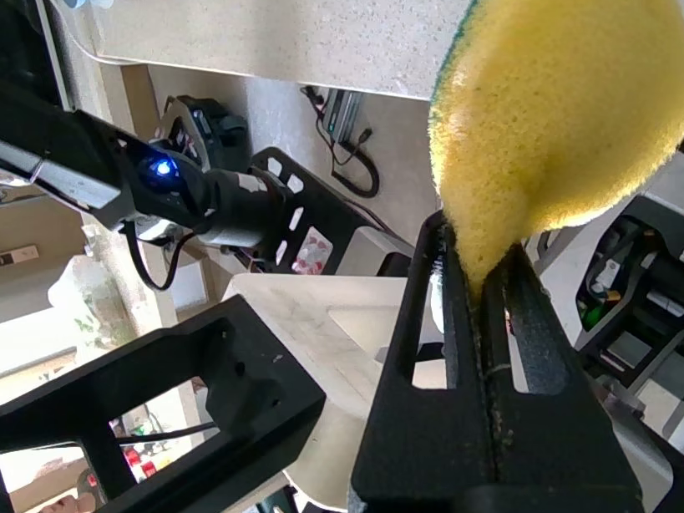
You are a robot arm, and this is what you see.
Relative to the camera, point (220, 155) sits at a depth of 239.5 centimetres.
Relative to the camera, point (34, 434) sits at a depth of 27.5 centimetres.
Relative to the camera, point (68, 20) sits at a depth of 116.1 centimetres.
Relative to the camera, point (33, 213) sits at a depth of 328.1 centimetres.
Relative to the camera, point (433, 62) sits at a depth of 40.3 centimetres.
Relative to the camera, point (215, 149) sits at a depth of 238.2 centimetres.
